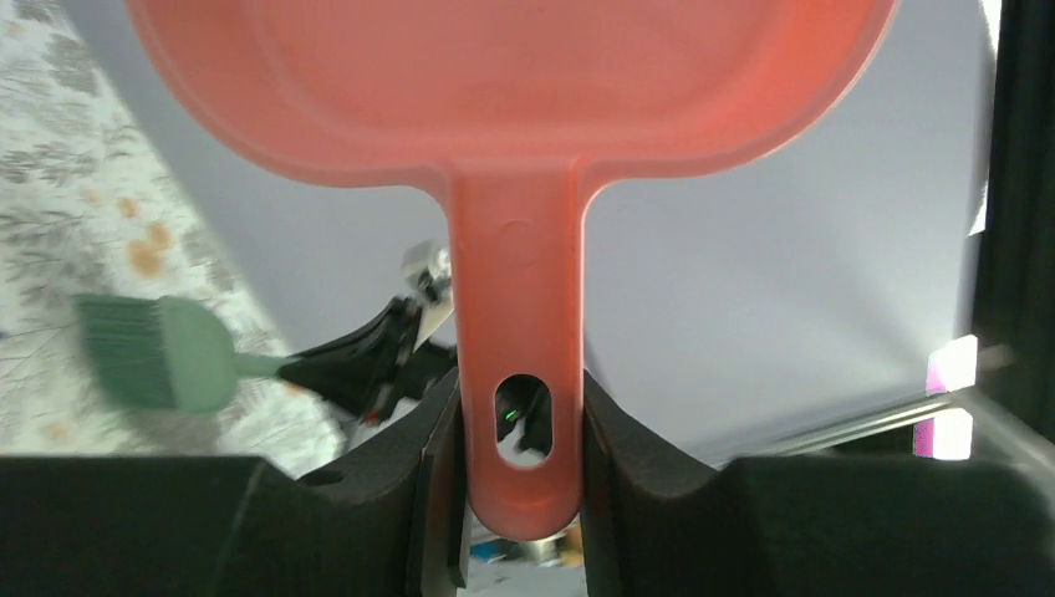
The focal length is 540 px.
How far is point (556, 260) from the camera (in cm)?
10.6
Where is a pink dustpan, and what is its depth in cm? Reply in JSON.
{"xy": [503, 105], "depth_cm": 11.2}
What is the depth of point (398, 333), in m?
0.44
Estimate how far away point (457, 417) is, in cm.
10.7
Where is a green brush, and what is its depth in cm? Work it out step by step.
Location: (166, 360)
Edge pixels: (85, 345), (283, 365)
Size in the image = sqrt((283 - 85)**2 + (365 - 345)**2) = 199 px
True size ~ 15.5 cm
Distance from the camera = focal length * true size / size in the image = 540 * 15.5 / 199 = 42.1 cm
